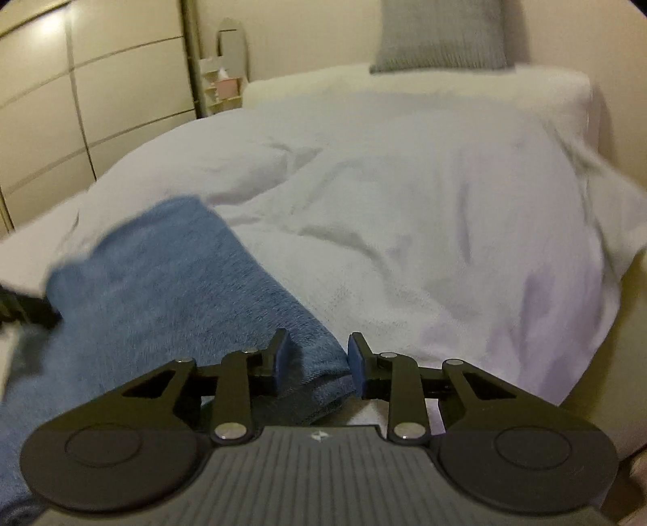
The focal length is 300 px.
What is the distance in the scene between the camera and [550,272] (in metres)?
0.193

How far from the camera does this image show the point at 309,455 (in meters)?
0.050

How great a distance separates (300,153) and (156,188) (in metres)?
0.232

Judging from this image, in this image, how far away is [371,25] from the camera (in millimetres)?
692

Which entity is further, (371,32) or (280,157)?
(371,32)

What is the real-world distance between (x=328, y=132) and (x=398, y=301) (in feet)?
1.293

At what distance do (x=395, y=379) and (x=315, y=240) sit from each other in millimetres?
187

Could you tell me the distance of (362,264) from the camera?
0.721ft

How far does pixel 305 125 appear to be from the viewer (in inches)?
20.83

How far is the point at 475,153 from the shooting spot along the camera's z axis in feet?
0.944

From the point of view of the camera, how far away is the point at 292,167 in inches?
16.93

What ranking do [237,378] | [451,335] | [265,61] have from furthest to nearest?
[265,61], [451,335], [237,378]

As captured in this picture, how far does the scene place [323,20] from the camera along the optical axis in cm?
81.5

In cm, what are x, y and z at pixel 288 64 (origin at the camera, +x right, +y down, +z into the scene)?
(-15.8, -94.3, 108.0)

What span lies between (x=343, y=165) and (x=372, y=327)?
0.232 m

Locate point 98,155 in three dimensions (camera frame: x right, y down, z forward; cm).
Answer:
(-154.4, -83.7, 149.7)

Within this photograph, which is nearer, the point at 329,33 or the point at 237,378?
the point at 237,378

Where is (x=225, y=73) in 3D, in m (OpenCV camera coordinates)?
(-0.594, -1.230, 1.430)

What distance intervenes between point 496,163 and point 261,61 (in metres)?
1.451

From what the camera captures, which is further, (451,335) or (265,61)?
(265,61)

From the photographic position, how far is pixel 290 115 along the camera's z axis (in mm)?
597

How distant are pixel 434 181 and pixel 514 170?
0.341 feet

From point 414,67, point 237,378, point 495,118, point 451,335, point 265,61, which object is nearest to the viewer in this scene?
point 237,378
